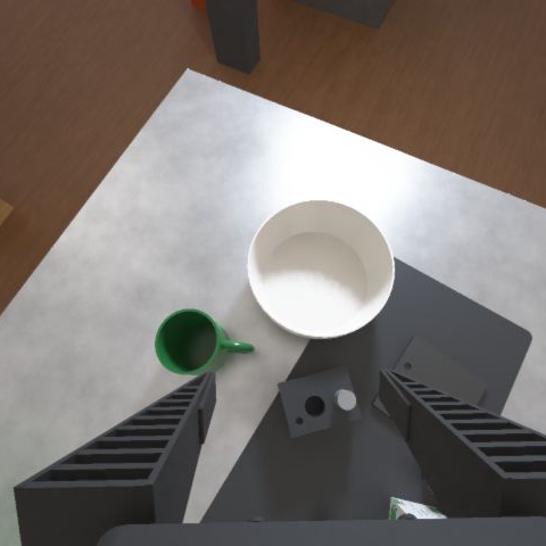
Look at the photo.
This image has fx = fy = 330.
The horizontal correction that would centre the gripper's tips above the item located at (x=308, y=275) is 0.141 meters.
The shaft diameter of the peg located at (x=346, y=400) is 0.020 meters.
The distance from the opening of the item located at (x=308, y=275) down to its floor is 0.069 meters.
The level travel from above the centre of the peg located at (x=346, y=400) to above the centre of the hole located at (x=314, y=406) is 0.033 meters.
